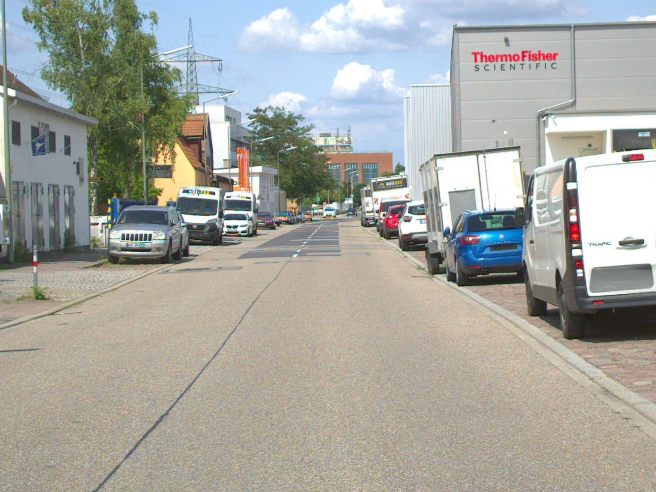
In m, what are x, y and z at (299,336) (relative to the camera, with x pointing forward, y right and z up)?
(18.64, -0.33, -1.04)

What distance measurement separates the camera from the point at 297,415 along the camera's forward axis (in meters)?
11.7

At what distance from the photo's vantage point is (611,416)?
11834 millimetres

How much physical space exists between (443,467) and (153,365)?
6.71 metres

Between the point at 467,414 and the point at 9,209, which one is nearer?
the point at 467,414

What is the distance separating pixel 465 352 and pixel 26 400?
17.1ft

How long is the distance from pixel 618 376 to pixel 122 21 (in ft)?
178

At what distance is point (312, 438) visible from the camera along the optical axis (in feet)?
34.4

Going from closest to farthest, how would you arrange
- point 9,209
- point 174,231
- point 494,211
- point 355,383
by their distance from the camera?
point 355,383, point 494,211, point 9,209, point 174,231

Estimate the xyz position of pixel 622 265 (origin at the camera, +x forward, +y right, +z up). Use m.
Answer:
(16.82, 3.06, -0.20)

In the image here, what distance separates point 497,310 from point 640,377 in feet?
29.1

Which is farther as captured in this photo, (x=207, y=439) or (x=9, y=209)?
(x=9, y=209)

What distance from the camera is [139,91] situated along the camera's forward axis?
7551 cm

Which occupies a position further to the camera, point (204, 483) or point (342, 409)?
point (342, 409)

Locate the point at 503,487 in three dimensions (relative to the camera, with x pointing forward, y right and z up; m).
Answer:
(8.94, 0.97, -1.32)

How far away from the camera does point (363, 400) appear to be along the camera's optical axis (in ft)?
41.5

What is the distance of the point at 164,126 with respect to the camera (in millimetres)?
75715

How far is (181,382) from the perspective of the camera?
557 inches

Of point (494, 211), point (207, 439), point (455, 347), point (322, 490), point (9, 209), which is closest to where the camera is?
point (322, 490)

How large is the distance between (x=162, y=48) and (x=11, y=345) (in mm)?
56738

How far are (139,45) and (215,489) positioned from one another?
227 feet

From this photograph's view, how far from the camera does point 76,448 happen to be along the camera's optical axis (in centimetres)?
1032

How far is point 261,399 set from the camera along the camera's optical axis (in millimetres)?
12680
